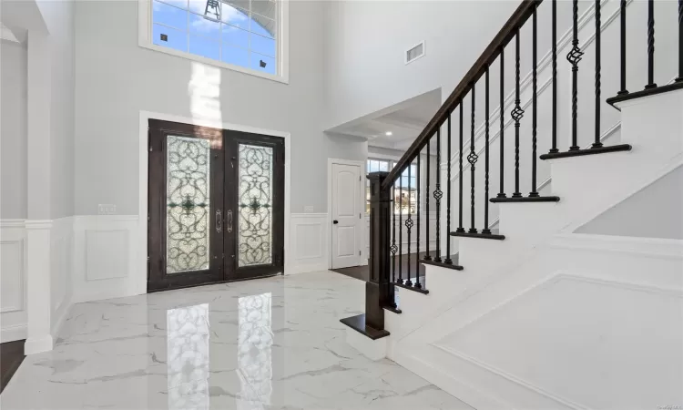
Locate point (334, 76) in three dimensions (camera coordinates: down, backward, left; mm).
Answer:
(-2167, -5238, 116)

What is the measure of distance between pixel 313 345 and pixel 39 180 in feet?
8.15

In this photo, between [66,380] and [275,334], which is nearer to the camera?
[66,380]

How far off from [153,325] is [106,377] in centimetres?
91

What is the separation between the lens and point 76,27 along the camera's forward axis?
3.60 metres

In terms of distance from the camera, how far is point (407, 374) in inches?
81.0

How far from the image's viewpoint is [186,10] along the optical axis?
445 cm

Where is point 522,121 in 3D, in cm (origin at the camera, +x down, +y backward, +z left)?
(-73, -270, -158)

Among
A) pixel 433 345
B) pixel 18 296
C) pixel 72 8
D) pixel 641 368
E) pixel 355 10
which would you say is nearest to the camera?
pixel 641 368

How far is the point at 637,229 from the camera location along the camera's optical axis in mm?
1199

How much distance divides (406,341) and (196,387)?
1.38m

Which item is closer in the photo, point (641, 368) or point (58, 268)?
point (641, 368)

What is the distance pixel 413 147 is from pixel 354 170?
382 centimetres

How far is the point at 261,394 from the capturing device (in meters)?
1.85

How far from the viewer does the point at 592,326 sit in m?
1.31

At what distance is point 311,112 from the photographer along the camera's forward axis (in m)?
5.41

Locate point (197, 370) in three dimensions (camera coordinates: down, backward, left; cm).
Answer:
(114, -213, 99)

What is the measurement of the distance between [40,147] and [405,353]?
3143mm

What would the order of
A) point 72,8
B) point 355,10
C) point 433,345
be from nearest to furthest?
point 433,345
point 72,8
point 355,10

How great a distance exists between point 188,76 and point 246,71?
850 millimetres

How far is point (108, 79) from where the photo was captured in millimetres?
3799

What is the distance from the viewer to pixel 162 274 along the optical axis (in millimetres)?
4137
